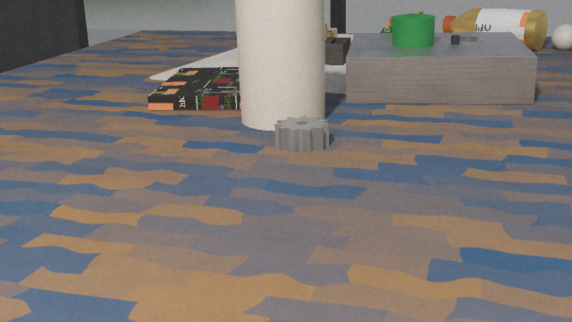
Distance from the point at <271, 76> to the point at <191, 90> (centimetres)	15.8 centimetres
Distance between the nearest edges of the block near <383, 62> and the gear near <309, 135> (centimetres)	13.7 centimetres
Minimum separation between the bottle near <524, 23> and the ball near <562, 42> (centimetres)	1.0 centimetres
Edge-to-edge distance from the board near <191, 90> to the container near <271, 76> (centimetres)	0.6 centimetres
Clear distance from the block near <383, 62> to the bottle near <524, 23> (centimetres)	14.4 centimetres
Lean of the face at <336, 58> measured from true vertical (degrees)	0°
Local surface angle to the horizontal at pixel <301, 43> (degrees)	90°
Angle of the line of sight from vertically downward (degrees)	72°
